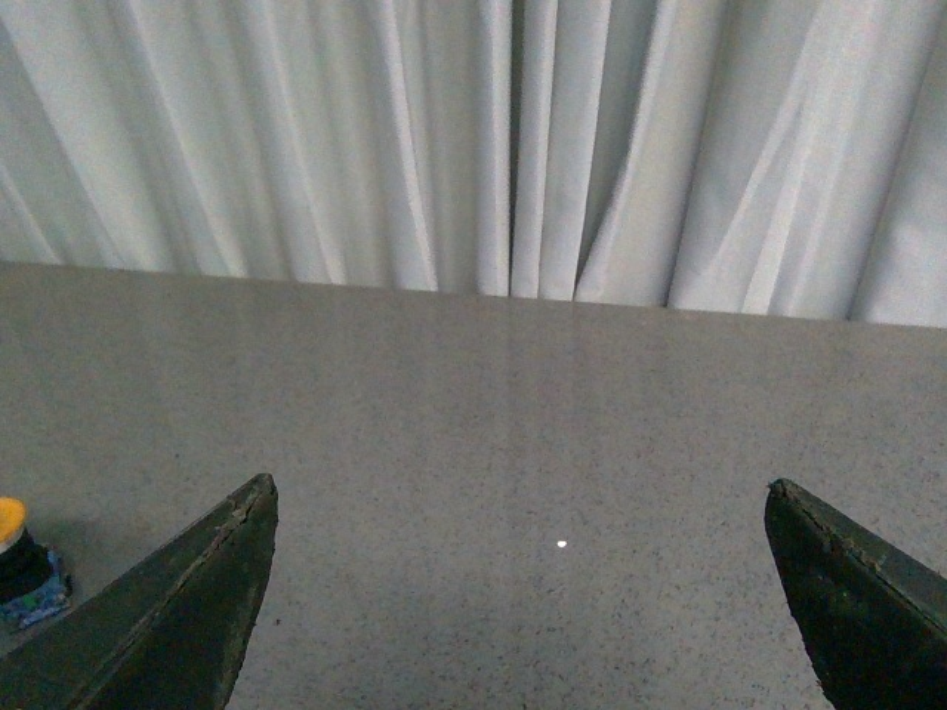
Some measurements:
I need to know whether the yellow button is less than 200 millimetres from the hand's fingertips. No.
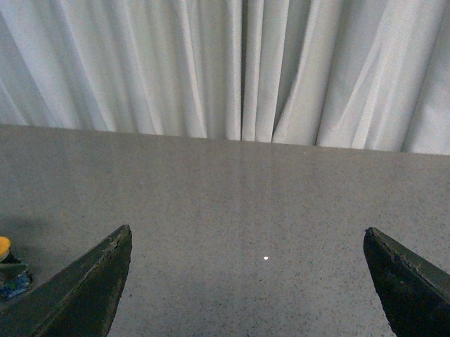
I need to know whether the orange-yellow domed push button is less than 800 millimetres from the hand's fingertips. Yes.
